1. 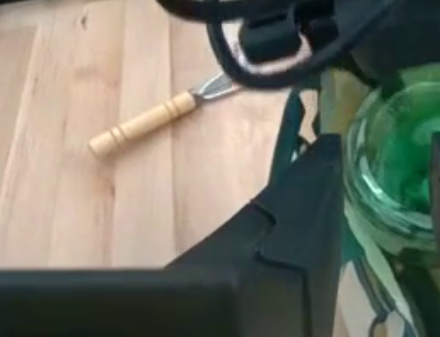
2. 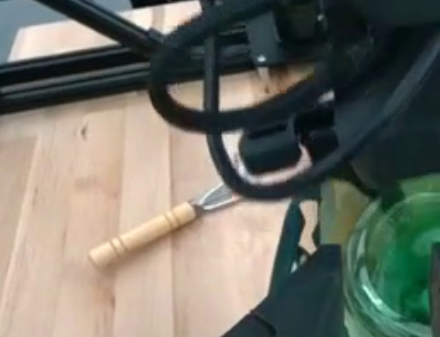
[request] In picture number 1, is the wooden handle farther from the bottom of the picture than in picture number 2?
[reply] yes
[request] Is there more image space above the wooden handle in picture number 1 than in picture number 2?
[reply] no
